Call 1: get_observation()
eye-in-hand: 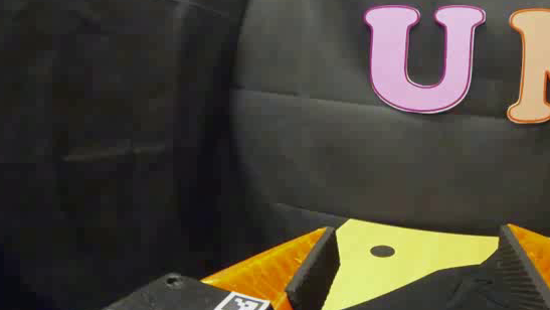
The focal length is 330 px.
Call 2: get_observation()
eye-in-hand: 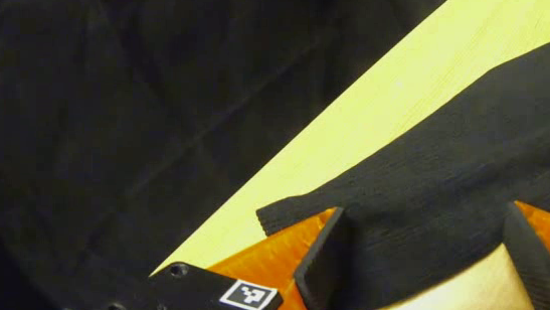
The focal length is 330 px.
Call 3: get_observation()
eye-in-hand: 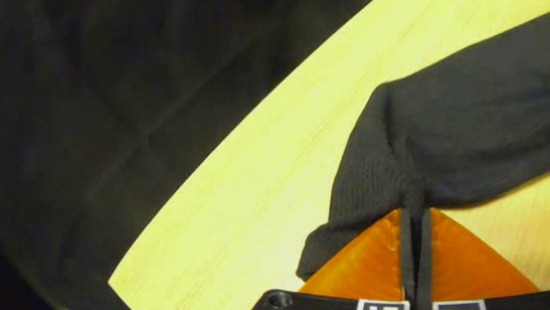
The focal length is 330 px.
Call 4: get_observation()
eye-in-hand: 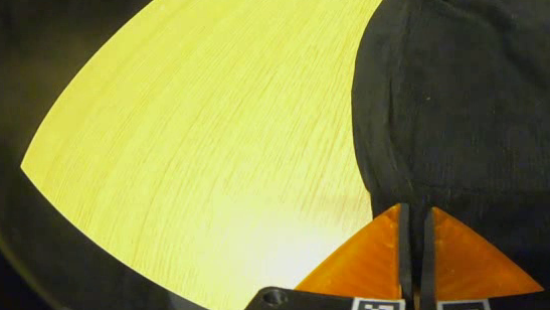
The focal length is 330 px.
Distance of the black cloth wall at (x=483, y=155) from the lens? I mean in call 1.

~59.8 cm

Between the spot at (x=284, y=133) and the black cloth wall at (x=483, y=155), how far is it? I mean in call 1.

~51.9 cm

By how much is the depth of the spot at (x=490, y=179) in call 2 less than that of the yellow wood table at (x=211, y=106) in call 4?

9.0 cm

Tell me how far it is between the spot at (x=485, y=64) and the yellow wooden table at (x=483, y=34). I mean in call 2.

~4.9 cm

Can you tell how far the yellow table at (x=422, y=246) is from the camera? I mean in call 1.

~61.7 cm

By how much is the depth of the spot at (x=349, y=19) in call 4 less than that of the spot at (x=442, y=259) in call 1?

32.6 cm

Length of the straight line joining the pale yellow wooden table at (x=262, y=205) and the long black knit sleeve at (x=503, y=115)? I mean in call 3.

~15.6 cm

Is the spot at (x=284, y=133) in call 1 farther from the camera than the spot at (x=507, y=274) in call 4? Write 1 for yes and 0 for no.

1

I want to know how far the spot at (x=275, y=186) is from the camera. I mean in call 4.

~17.7 cm

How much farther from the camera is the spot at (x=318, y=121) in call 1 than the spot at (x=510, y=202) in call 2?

71.2 cm

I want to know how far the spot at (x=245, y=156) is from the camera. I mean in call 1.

~96.6 cm

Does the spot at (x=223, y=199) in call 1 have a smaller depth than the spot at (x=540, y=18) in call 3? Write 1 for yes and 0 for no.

0

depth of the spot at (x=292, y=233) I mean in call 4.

~16.1 cm

